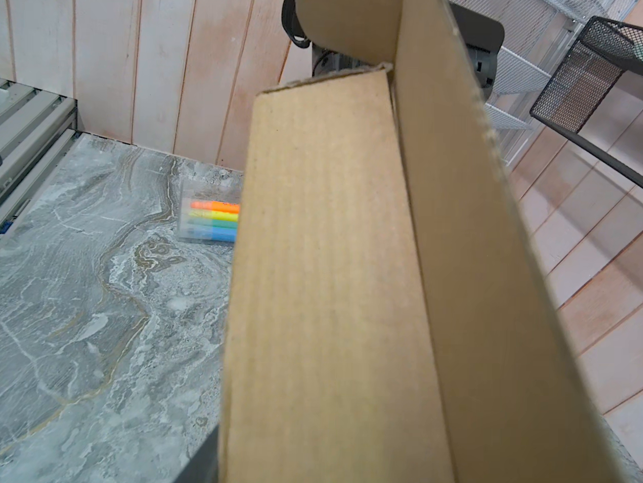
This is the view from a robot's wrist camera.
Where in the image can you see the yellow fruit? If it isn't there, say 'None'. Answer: None
